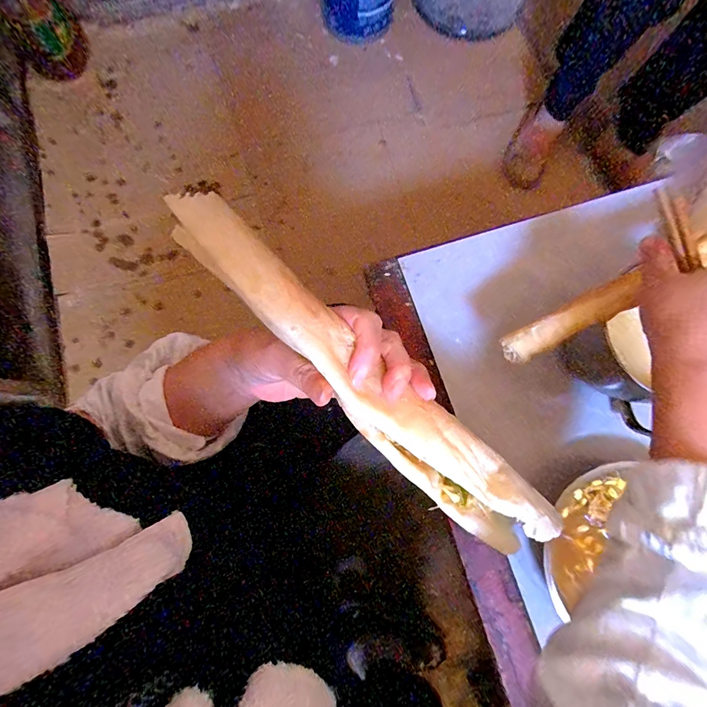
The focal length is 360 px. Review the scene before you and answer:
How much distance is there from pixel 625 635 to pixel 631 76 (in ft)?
4.362

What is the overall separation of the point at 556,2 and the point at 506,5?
6.27 inches

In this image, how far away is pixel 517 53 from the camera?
4.113 ft

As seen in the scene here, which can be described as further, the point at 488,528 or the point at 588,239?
the point at 588,239

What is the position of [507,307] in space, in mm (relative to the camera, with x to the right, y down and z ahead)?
(189, -57, 444)

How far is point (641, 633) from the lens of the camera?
0.581 feet

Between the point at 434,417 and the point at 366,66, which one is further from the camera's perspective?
the point at 366,66

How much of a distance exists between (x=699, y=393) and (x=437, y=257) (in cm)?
29.9

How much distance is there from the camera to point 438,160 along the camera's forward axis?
1337mm

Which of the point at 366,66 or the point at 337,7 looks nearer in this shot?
the point at 337,7

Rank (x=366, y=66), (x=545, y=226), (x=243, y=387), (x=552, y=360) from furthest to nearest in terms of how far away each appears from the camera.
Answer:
(x=366, y=66), (x=545, y=226), (x=552, y=360), (x=243, y=387)

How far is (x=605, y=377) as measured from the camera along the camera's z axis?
416 millimetres

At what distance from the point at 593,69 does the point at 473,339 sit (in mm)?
1052

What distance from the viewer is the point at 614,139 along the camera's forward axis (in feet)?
3.497

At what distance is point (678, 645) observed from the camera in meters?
0.168

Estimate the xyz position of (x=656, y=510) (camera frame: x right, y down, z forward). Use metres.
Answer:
(0.163, 0.085, 0.196)

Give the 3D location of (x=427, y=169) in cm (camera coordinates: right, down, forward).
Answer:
(27.6, -68.3, 134.8)

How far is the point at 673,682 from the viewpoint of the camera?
6.35 inches

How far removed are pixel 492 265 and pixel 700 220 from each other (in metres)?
0.228

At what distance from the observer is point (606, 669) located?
178mm

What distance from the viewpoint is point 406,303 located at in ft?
1.493

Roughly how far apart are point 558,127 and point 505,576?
3.988 ft

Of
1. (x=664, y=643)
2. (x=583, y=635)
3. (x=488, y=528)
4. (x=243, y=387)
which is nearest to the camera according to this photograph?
(x=664, y=643)
